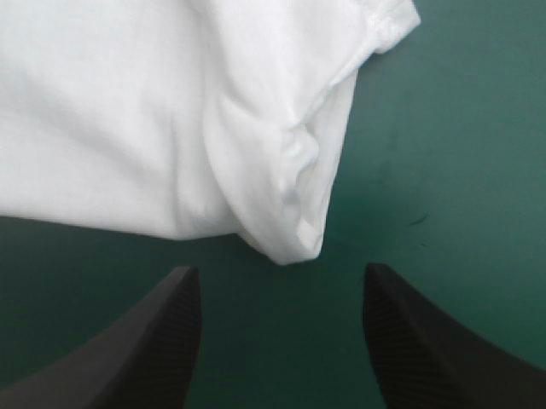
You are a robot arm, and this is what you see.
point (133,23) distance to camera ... 165 millimetres
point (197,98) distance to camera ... 160 millimetres
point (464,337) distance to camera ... 80 millimetres
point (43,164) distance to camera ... 175 millimetres
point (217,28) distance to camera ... 137 millimetres
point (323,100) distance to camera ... 141 millimetres
